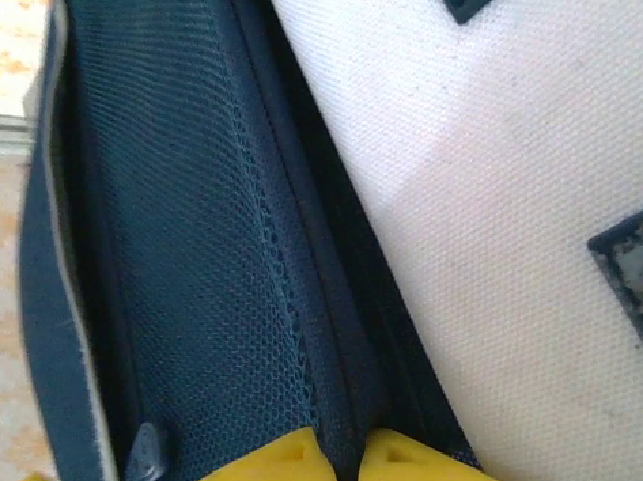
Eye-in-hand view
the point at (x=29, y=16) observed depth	52 cm
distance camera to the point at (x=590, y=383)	7 cm
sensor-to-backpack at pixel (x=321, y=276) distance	9 cm
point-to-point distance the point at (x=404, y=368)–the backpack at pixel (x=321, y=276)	2 cm
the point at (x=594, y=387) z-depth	7 cm
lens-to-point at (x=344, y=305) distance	9 cm
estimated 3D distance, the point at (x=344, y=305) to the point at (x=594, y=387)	4 cm
